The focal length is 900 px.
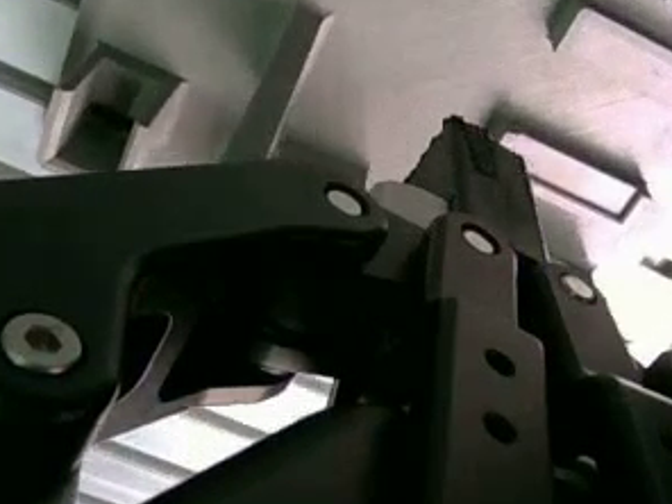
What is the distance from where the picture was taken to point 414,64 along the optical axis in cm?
29.8

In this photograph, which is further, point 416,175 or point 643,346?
point 643,346

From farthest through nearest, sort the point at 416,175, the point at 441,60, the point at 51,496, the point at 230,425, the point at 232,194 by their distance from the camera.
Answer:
1. the point at 230,425
2. the point at 441,60
3. the point at 416,175
4. the point at 232,194
5. the point at 51,496

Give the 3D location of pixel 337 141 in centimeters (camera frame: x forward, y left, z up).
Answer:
(31.6, -0.1, 3.9)

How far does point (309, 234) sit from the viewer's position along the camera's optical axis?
11.0cm

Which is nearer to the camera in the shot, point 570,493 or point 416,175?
point 570,493

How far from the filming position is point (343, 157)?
319 mm

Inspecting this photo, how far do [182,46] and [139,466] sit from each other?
8.34 inches

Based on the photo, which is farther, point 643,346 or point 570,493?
point 643,346

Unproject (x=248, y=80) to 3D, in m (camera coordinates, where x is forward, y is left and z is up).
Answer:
(0.308, 0.029, 0.058)

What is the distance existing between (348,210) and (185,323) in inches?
1.04

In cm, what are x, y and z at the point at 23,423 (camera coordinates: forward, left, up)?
(7.3, 2.4, -1.3)

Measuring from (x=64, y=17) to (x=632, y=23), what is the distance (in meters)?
0.189

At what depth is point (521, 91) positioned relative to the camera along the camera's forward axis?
0.299 metres

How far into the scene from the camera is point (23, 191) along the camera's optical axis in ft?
0.308

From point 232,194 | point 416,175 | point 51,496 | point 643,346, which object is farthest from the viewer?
point 643,346

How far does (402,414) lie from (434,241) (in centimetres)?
3.3

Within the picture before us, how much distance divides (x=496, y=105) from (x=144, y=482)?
0.250 m

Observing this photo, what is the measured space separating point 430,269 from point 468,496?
4.3cm

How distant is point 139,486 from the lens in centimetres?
43.4

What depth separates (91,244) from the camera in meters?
0.091

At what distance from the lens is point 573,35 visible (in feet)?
0.903

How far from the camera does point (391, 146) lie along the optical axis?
12.40 inches
